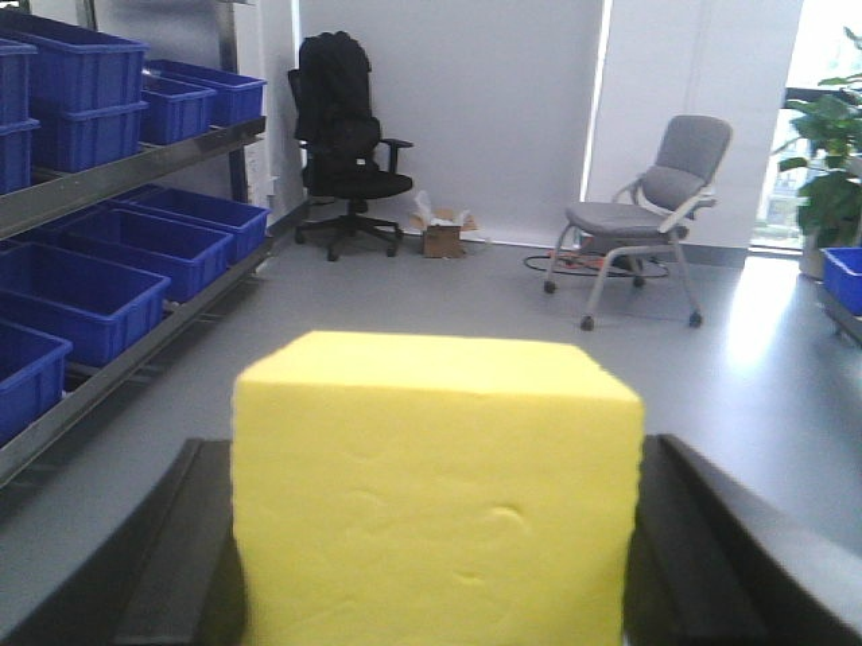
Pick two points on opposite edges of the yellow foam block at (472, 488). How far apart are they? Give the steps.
Physical size ~ 5.2 cm
Edges: (233, 488), (637, 488)
Size in pixels = 637 - 233 = 404 px
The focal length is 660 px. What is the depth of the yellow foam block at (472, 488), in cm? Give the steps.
Distance from the camera = focal length * physical size / size in pixels = 660 * 5.2 / 404 = 8.5 cm
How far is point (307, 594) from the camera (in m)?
0.09
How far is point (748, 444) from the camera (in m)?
2.05
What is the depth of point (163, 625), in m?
0.07
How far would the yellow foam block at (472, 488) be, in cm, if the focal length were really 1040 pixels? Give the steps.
Distance from the camera = focal length * physical size / size in pixels = 1040 * 5.2 / 404 = 13.4 cm
